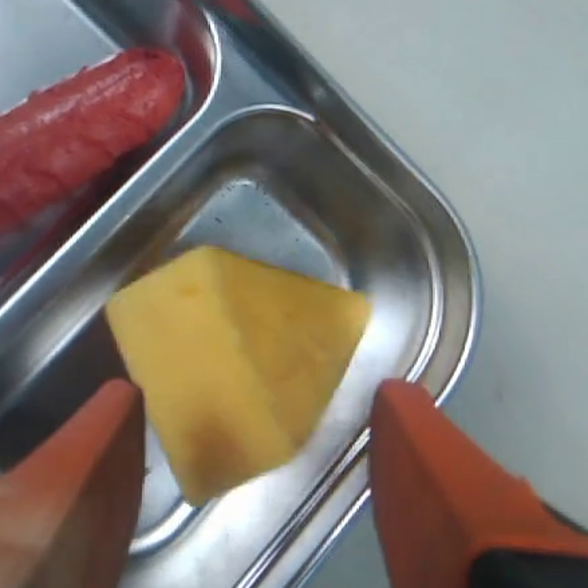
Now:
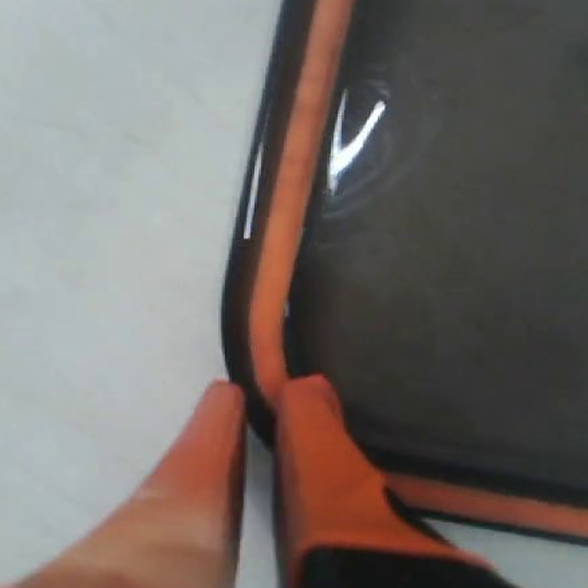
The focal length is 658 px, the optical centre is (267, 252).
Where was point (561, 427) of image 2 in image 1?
out of view
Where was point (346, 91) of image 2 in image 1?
out of view
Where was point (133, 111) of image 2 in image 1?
out of view
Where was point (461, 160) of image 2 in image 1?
out of view
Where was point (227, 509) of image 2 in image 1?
on the gripper
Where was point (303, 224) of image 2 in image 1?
out of view
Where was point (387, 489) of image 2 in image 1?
on the gripper
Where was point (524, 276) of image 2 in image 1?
out of view
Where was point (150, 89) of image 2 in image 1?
out of view
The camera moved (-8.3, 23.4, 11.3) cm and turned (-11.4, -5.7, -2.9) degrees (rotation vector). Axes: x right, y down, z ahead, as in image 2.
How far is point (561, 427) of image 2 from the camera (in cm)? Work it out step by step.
Match in image 1: out of view, so can't triangulate
Depth by eye ≈ 13.7 cm
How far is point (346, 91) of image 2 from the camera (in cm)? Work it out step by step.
Match in image 1: out of view, so can't triangulate
Depth by eye ≈ 12.5 cm
